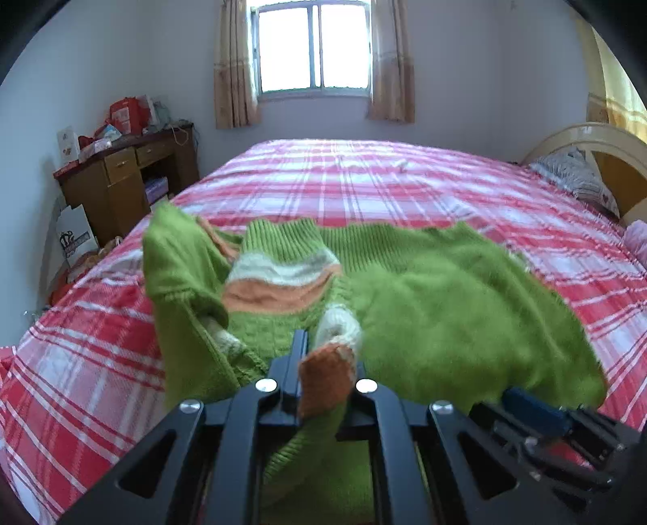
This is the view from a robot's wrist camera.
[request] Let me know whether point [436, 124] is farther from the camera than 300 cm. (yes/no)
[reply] no
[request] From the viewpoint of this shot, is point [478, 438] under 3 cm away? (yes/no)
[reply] no
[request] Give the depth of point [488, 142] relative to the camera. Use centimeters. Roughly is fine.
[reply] 158 cm
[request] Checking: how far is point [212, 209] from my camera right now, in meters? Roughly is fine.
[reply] 0.37 m
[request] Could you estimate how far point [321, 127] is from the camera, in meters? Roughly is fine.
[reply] 1.74 m
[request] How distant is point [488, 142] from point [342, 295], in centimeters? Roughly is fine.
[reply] 239 cm
